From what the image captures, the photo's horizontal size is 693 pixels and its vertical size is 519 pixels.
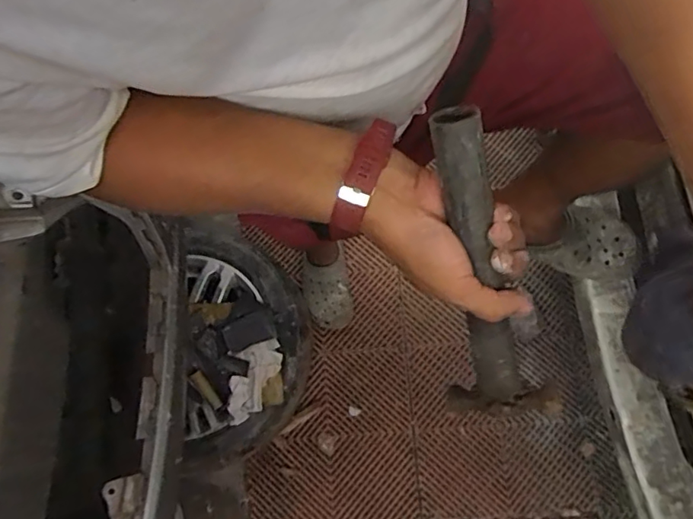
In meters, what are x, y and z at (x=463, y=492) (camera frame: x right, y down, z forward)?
(0.274, 0.548, 1.306)

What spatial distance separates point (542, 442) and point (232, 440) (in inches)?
28.50

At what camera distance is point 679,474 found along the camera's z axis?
2.807ft

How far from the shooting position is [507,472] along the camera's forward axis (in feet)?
4.286

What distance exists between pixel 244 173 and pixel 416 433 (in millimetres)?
1085

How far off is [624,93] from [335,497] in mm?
1104

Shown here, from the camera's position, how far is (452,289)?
38.7 cm

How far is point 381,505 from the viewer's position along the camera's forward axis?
1.306m

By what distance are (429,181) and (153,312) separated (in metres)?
0.486

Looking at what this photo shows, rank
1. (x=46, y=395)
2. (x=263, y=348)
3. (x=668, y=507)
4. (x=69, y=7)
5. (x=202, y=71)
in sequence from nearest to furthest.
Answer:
(x=69, y=7)
(x=202, y=71)
(x=46, y=395)
(x=668, y=507)
(x=263, y=348)

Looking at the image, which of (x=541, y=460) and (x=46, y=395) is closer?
(x=46, y=395)

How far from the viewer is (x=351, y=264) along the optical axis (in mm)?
1434

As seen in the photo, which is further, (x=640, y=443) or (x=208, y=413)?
(x=208, y=413)

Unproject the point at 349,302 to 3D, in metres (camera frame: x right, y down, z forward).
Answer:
(0.007, 0.107, 1.387)

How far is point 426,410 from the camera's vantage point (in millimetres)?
1357

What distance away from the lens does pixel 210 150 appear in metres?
0.393

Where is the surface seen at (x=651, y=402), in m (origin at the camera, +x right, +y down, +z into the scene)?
(0.484, 0.227, 0.884)

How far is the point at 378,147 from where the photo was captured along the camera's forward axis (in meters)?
0.388

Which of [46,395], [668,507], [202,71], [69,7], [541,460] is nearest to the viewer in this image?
[69,7]

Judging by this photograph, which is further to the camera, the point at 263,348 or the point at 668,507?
the point at 263,348

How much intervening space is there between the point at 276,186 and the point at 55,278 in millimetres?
396

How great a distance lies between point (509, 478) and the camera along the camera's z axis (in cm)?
130.2

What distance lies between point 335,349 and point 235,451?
355mm
